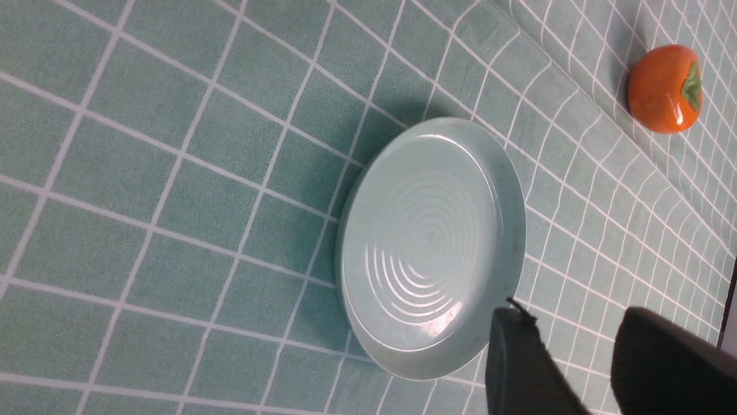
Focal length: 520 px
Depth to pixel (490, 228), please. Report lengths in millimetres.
394 millimetres
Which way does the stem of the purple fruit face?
The fruit is orange, not purple; stem faces right.
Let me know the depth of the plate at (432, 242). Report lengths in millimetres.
359 millimetres
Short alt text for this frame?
Plate and persimmon on tiled surface
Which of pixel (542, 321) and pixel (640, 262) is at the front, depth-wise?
pixel (542, 321)
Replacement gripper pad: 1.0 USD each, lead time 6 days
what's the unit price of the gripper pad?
1.0 USD
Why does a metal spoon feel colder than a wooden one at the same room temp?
Metal conducts heat away from your hand faster than wood does.
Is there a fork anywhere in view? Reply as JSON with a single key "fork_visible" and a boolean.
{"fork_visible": false}
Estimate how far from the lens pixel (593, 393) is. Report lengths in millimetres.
588 millimetres
